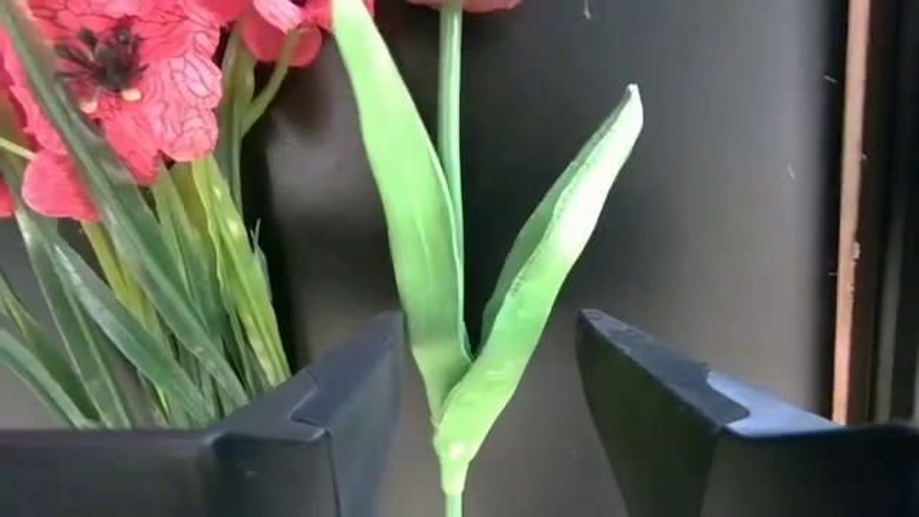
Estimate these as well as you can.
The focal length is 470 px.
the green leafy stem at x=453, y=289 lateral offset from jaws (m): 0.01 left
